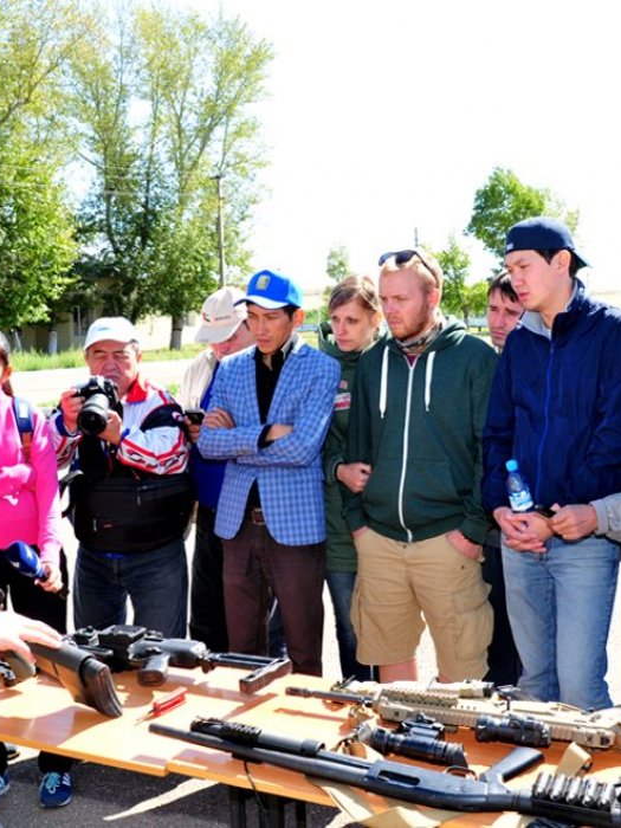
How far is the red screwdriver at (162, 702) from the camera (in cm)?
282.0
